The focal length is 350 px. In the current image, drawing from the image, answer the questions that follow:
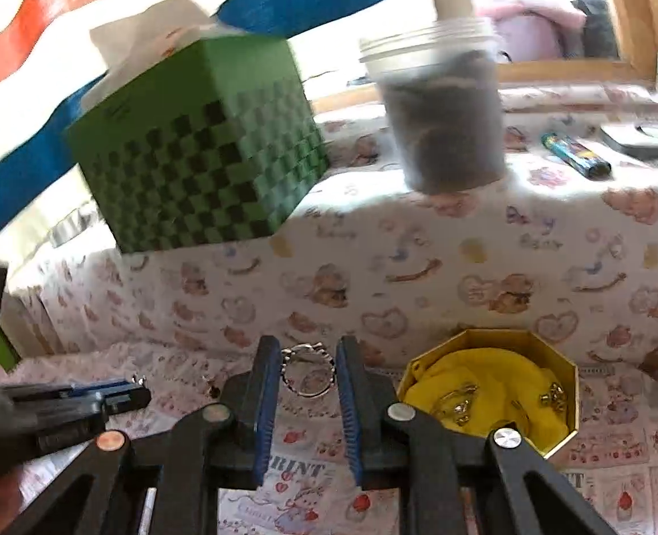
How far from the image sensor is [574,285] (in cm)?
18.6

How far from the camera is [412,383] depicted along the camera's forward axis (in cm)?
23.1

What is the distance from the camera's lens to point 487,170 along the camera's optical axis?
0.197 metres

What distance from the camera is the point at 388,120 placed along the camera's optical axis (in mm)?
210

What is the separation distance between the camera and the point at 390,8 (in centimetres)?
19.2

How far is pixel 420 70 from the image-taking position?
0.559 ft

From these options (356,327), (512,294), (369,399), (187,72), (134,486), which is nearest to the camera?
(134,486)

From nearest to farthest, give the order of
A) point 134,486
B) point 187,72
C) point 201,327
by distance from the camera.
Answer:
point 134,486, point 187,72, point 201,327

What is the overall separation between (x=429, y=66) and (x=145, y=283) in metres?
0.326

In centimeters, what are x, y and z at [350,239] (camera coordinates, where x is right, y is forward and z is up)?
(1.4, 22.9, 1.8)

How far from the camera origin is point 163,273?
311 millimetres

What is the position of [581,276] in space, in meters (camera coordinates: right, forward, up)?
(0.159, 0.179, -0.007)

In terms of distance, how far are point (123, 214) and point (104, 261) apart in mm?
131

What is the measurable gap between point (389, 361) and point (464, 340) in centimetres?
6.7

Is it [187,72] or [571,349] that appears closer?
[187,72]

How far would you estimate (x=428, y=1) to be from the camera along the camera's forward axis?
16.4 cm

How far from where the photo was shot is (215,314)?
32.0 centimetres

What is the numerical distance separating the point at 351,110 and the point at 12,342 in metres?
1.493

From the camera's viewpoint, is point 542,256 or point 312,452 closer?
point 542,256

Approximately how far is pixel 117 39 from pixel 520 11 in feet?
1.265

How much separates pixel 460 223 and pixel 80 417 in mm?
234

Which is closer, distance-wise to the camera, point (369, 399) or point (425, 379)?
point (369, 399)

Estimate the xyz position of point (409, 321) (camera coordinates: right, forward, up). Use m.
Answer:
(0.059, 0.249, -0.039)
